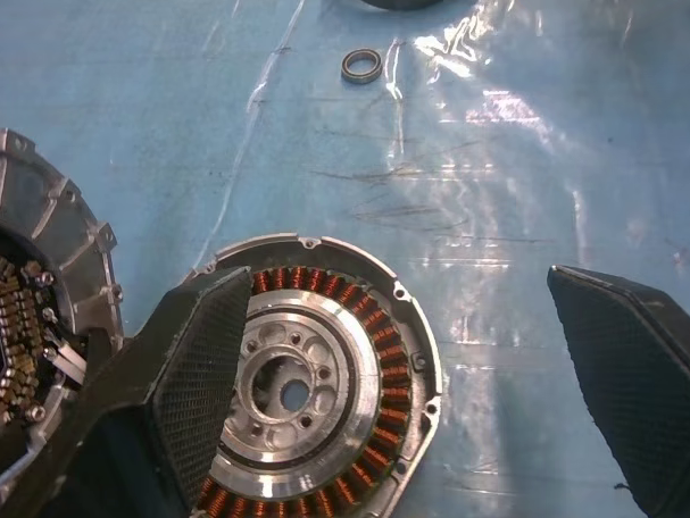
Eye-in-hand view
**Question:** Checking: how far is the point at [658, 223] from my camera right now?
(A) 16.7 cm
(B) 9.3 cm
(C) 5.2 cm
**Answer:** (A) 16.7 cm

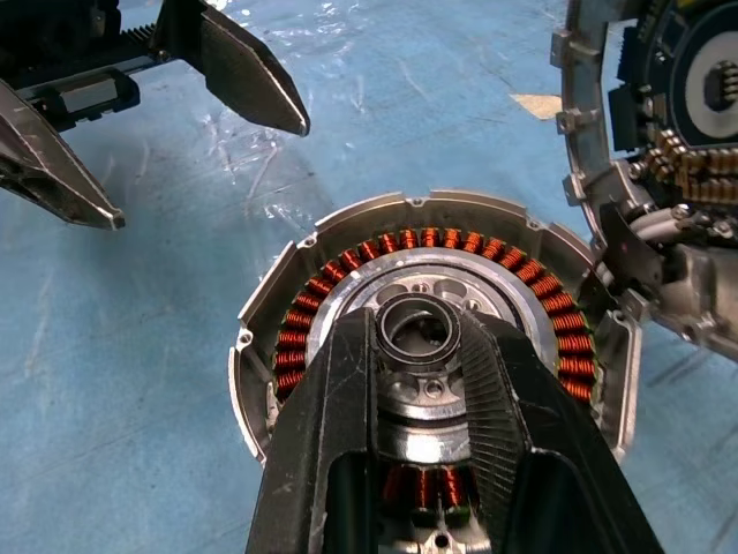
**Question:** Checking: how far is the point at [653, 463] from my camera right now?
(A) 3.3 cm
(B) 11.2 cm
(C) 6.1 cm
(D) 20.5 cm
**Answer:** (B) 11.2 cm

